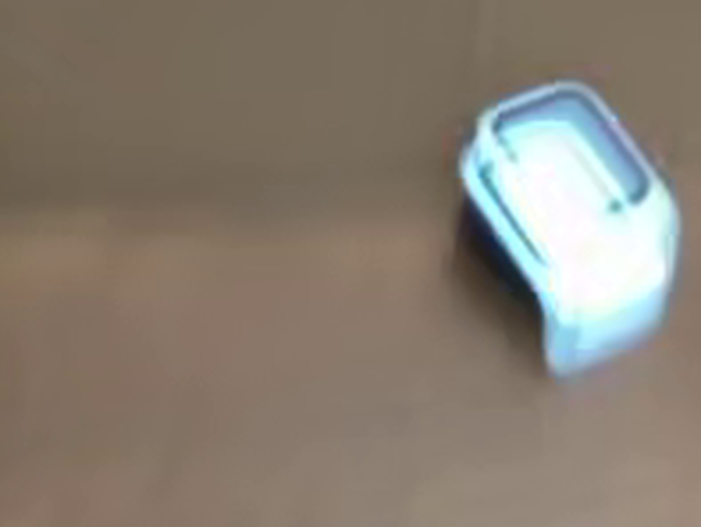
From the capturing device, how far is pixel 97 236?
0.773 m

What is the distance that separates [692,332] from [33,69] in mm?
434

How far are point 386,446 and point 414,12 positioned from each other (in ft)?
0.844

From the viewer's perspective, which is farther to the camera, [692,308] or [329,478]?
[692,308]

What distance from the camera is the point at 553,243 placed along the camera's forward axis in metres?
0.667

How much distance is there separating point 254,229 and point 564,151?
214 millimetres

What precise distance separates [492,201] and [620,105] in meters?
0.137

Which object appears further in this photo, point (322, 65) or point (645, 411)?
point (322, 65)

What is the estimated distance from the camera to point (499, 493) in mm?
619

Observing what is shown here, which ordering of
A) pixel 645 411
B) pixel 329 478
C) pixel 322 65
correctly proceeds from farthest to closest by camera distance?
pixel 322 65
pixel 645 411
pixel 329 478

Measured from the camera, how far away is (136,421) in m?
0.653

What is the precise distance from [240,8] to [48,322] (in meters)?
0.224

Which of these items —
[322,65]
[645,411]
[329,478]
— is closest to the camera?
[329,478]

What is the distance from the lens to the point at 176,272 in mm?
750

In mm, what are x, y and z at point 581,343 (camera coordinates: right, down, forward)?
(132, 46, 663)

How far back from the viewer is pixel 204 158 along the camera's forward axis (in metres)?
0.752

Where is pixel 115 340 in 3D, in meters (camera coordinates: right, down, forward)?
(-0.143, 0.047, 0.700)

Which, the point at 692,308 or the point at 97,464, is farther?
the point at 692,308

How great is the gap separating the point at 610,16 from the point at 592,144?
7.8 cm

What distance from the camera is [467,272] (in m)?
0.757

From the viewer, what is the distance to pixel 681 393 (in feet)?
2.226

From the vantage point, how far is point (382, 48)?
0.710 m

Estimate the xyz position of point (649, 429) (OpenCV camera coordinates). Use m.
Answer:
(0.170, 0.095, 0.658)
